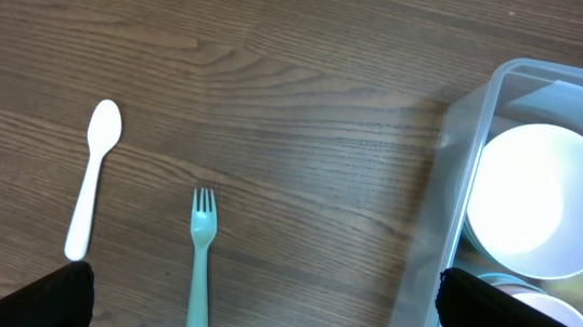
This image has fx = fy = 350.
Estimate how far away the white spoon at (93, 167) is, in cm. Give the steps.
True size: about 15.7 cm
Endpoints: (67, 256), (113, 102)
Size in pixels = sqrt((113 - 67)^2 + (256 - 102)^2) = 161 px
Depth = focal length * true size / size in pixels = 350 * 15.7 / 161 = 34.1 cm
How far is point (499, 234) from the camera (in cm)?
29.4
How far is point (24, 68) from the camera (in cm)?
36.3
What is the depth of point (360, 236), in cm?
33.8
